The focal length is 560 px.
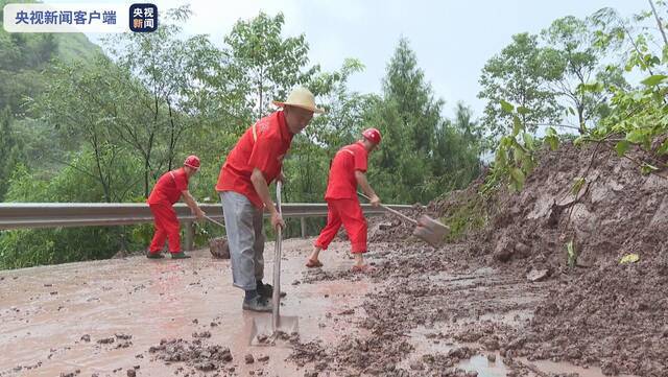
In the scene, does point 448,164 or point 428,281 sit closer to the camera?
point 428,281

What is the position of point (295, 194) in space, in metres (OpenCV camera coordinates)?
(-2.11, 0.35, 30.84)

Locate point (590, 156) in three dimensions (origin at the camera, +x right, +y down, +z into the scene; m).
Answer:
(3.27, -0.41, 7.11)

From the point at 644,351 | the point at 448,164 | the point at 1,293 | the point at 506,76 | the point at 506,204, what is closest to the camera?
the point at 644,351

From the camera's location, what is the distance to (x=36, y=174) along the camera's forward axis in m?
18.8

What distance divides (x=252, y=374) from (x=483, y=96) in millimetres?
41116

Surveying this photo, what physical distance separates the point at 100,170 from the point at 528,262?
46.2ft

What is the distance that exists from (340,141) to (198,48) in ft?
40.7

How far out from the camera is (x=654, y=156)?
5.70m

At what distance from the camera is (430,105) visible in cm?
3434

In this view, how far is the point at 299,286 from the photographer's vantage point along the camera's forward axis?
242 inches

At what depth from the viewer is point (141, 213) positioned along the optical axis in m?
9.66

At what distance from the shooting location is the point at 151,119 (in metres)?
16.7

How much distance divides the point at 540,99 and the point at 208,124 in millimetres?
30222

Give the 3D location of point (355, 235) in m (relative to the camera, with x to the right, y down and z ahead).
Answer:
(0.28, 0.62, 7.33)

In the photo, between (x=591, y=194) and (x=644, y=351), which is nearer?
(x=644, y=351)

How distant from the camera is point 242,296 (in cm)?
552

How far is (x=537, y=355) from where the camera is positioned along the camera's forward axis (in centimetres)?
316

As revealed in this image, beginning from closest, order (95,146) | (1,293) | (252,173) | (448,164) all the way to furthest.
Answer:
(252,173)
(1,293)
(95,146)
(448,164)

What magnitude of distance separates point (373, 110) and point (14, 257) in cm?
2033

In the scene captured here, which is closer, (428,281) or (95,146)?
(428,281)

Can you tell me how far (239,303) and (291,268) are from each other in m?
2.59

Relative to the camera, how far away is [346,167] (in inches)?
301
